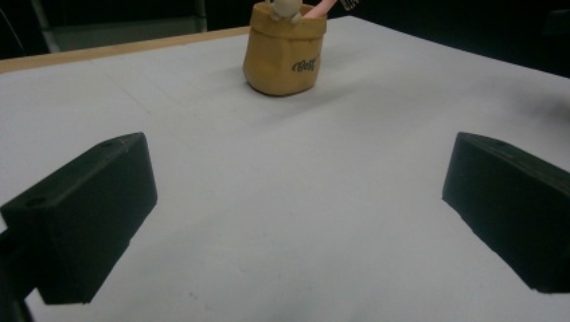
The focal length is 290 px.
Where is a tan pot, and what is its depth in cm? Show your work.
Pixel: (284, 51)
Endpoints: (277, 94), (289, 19)
Size in the image = √((289 − 277)² + (94 − 19)²) = 76 px
True size ≈ 7.2 cm
Distance from the camera = focal length × true size ÷ size in the image = 290 × 7.2 ÷ 76 = 27.5 cm
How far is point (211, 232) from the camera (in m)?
0.166
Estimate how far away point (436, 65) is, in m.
0.440
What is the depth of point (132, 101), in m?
0.273
